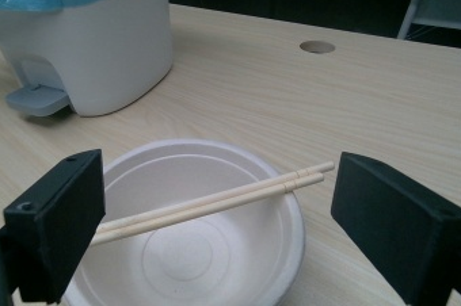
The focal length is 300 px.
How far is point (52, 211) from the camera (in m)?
0.066
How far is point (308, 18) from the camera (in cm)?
201.0
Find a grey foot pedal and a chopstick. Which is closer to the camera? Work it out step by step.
Grey foot pedal: at (38, 99), depth: about 30.9 cm
Chopstick: at (121, 228), depth: about 15.2 cm
Depths: 15.2 < 30.9
Closer to the camera: chopstick
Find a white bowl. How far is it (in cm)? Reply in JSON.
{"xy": [220, 259], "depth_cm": 18.7}
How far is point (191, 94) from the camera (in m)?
0.349
